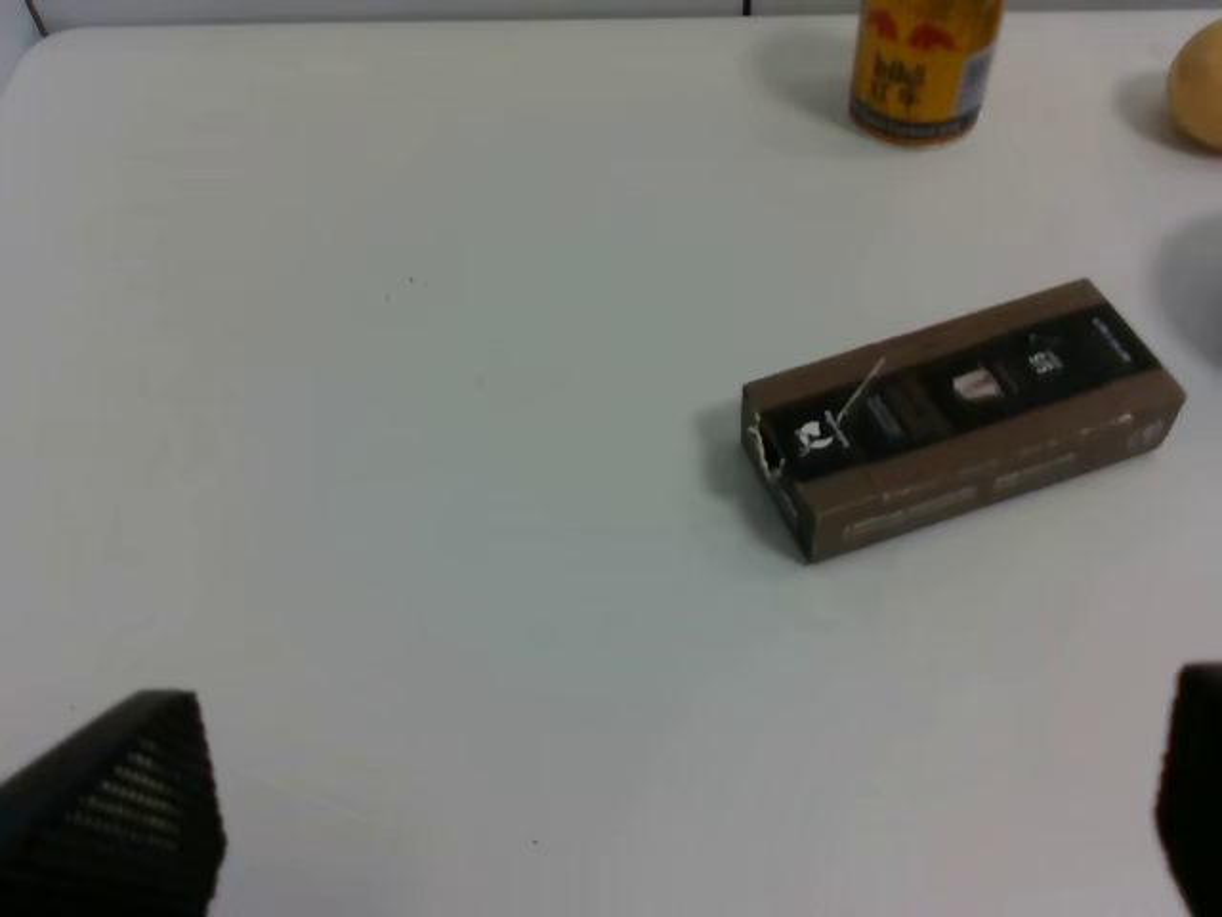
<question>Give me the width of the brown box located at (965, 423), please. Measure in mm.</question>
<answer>Roughly 71 mm.</answer>
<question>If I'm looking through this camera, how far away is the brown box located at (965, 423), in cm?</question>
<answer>Roughly 42 cm.</answer>
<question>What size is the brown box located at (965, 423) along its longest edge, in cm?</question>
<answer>Roughly 15 cm.</answer>
